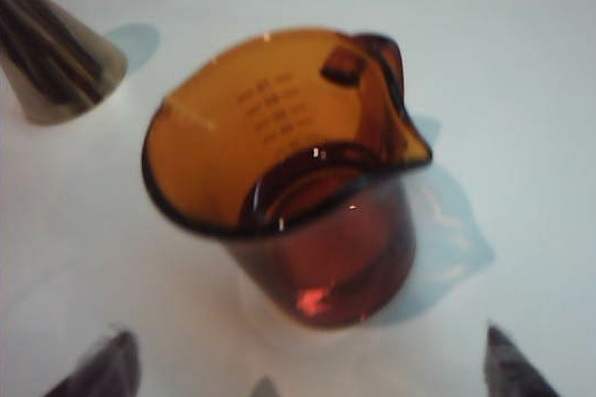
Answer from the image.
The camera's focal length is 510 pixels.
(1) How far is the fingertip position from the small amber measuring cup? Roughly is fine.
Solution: 67 mm
